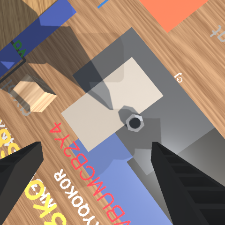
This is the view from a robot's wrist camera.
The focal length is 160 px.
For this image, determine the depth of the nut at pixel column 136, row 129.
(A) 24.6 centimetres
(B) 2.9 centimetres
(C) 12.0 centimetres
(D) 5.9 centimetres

C

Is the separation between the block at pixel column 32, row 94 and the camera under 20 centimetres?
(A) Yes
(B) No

A

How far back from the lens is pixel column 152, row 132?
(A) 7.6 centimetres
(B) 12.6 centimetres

B

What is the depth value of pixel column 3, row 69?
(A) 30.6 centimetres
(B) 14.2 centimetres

B

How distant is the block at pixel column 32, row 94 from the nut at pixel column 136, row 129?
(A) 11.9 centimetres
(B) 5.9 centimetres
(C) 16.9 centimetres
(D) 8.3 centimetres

D

